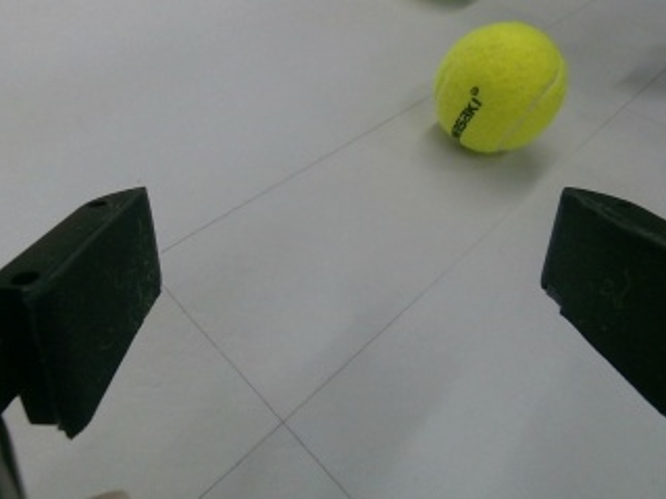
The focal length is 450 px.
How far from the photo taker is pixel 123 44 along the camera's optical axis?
0.30 meters

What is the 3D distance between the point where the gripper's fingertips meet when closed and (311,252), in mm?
96

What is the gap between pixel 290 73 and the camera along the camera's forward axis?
296 millimetres

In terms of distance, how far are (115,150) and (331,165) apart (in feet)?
0.37

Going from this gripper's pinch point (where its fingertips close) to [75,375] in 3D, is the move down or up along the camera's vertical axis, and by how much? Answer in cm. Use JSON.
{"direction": "down", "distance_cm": 2.4}

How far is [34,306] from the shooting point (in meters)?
0.06

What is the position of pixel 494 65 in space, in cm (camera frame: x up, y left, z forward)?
(8.7, -7.6, 21.5)

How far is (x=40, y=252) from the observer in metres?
0.07

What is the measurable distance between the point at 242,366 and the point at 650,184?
24.6 cm

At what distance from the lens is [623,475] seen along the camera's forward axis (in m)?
0.15

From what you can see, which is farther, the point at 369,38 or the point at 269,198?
the point at 369,38

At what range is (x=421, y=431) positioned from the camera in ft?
0.52

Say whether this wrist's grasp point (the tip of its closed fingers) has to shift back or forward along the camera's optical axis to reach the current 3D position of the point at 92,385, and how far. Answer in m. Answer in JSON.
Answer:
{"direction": "back", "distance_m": 0.034}

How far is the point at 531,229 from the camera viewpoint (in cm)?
22.6

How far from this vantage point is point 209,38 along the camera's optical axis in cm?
31.7

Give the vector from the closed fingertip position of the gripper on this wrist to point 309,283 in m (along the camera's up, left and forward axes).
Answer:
(-0.019, 0.012, 0.084)

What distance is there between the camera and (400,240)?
0.698 feet

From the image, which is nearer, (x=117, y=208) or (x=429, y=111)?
(x=117, y=208)

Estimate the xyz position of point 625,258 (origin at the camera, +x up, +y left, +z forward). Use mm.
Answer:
(-2, -50, 77)

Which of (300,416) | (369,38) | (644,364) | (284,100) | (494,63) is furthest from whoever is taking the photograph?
(369,38)

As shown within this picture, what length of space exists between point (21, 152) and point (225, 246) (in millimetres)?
126

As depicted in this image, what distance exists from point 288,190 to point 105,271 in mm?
154

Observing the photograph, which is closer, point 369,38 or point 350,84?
point 350,84

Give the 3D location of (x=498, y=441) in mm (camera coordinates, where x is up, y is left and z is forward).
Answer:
(-67, -58, 158)

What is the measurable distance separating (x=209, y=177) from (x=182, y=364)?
101mm

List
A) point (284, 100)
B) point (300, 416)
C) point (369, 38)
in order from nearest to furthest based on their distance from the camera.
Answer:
point (300, 416) → point (284, 100) → point (369, 38)

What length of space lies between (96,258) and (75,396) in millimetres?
22
